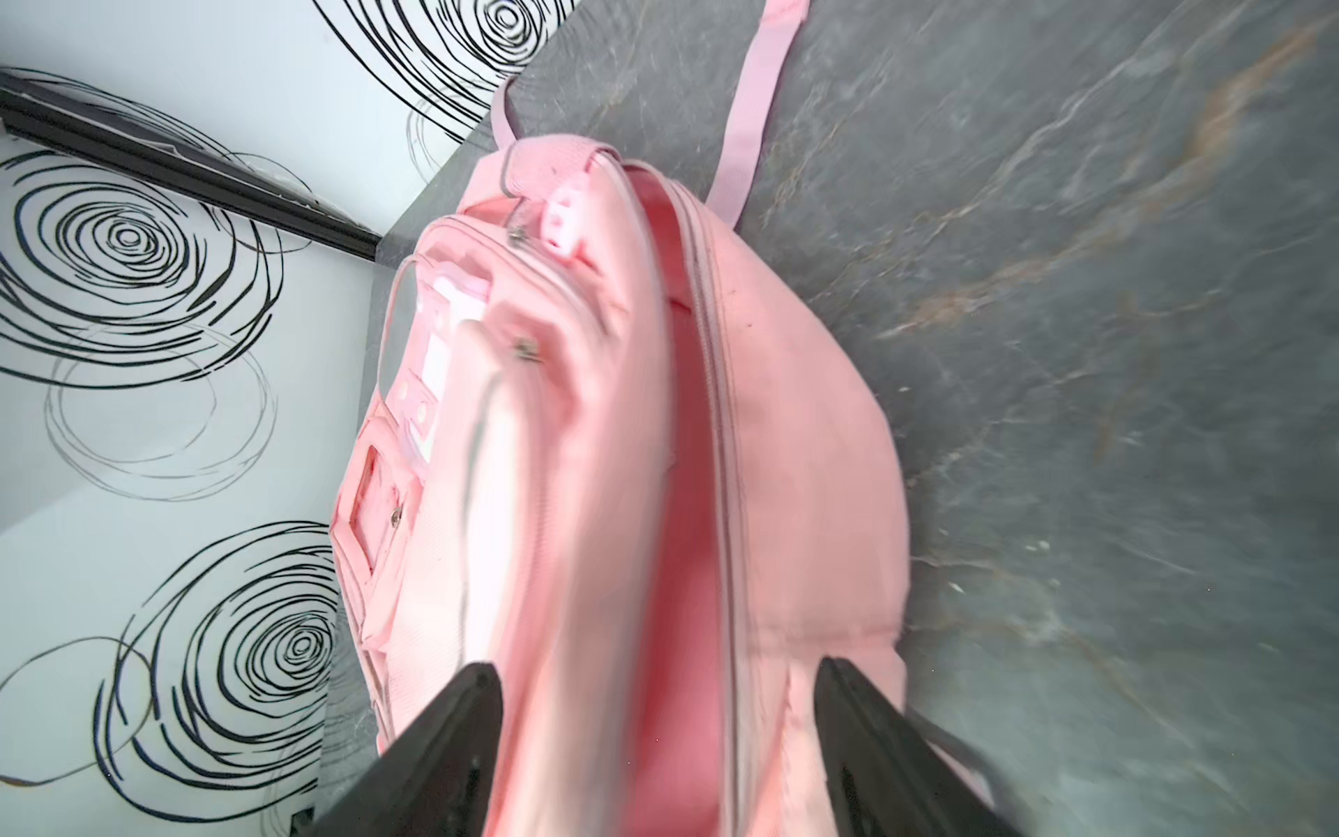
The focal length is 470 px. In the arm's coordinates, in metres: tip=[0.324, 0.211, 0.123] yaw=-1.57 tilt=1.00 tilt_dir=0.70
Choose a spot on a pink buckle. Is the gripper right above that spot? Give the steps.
Pink buckle: pixel (560, 224)
Where the gripper would land: (767, 644)
Offset right in the picture ≈ -0.080 m
Offset up in the picture ≈ 0.148 m
Picture right, in the arm's axes = (cos(yaw), sin(yaw)) = (cos(-1.57), sin(-1.57)) = (0.001, -1.000)
Picture up, in the arm's axes = (-sin(yaw), cos(yaw)) = (1.000, 0.001)
Move = offset right × picture right + offset up × picture up = -0.080 × (0.001, -1.000) + 0.148 × (1.000, 0.001) = (0.148, 0.080) m
Target = tip + move = (0.324, 0.211) + (0.148, 0.080) = (0.472, 0.291) m
Distance to move = √(0.148² + 0.080²) = 0.168 m
Lined up (within 0.02 m)? 0.168 ≥ 0.02, so no
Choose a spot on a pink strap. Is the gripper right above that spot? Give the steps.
Pink strap: pixel (760, 91)
Where the gripper would land: (767, 644)
Offset right in the picture ≈ -0.025 m
Offset up in the picture ≈ 0.235 m
Picture right, in the arm's axes = (cos(yaw), sin(yaw)) = (cos(-1.57), sin(-1.57)) = (0.001, -1.000)
Picture up, in the arm's axes = (-sin(yaw), cos(yaw)) = (1.000, 0.001)
Move = offset right × picture right + offset up × picture up = -0.025 × (0.001, -1.000) + 0.235 × (1.000, 0.001) = (0.235, 0.025) m
Target = tip + move = (0.324, 0.211) + (0.235, 0.025) = (0.559, 0.236) m
Distance to move = √(0.235² + 0.025²) = 0.236 m
Lined up (within 0.02 m)? 0.236 ≥ 0.02, so no
